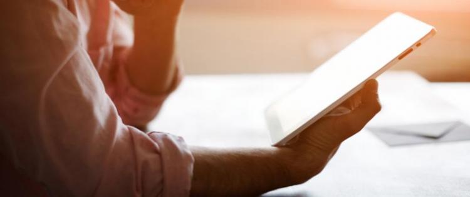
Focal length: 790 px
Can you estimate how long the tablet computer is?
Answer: 0.224 metres
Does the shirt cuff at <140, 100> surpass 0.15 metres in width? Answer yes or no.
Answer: no
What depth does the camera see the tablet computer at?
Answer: 0.950 metres
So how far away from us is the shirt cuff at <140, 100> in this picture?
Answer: 1.165 metres
